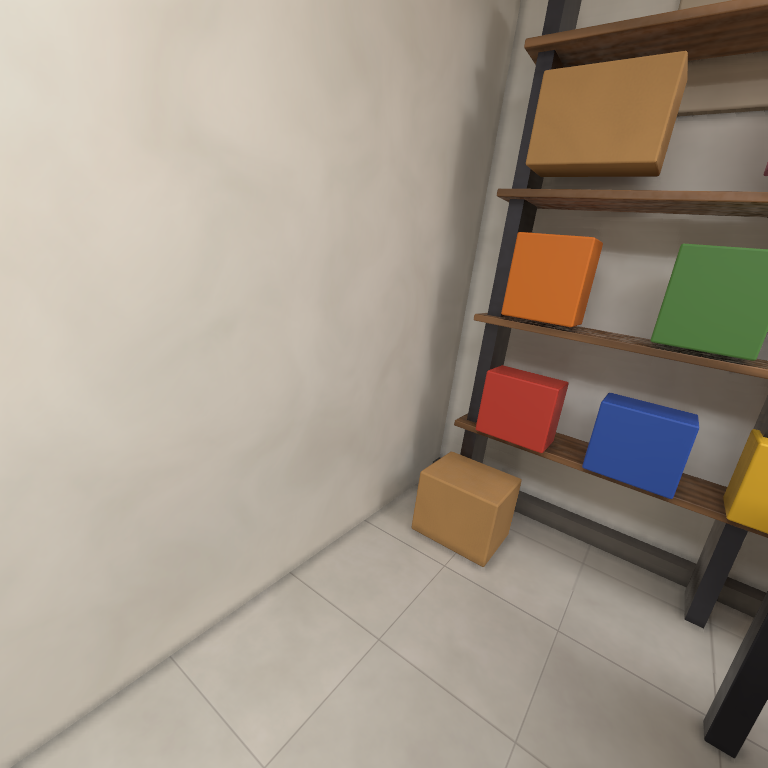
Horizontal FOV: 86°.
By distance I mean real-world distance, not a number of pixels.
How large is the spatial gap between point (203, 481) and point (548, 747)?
1149 mm

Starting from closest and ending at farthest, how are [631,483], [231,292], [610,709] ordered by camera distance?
[231,292], [610,709], [631,483]

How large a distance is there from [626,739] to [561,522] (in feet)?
3.09

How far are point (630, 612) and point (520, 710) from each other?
68.1 centimetres

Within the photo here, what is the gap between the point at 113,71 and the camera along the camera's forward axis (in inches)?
28.43

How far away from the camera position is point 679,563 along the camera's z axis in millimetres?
1741

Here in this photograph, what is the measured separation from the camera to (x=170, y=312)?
91.7 centimetres

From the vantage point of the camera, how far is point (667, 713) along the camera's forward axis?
1196 millimetres

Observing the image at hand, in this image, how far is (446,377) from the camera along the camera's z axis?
220.4 cm

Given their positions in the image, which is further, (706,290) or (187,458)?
(706,290)

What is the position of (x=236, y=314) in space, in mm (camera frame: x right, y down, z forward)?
(-380, -179, 1055)

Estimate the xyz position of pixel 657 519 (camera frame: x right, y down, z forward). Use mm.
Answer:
(1211, 600, 1811)

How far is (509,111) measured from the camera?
1.88 meters

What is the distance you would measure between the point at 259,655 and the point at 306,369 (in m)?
0.87

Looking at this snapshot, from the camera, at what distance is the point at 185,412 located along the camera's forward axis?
1.01 m

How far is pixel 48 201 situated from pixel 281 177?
0.52 meters

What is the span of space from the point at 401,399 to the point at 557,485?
36.07 inches

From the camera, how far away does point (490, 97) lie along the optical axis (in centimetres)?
178.9

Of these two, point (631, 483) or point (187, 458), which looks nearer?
point (187, 458)

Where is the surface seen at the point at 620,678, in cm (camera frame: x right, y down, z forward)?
(74.2, 92.4, 128.4)

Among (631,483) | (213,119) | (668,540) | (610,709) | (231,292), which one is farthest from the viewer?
(668,540)

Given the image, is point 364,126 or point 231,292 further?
point 364,126

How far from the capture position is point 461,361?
223.5cm
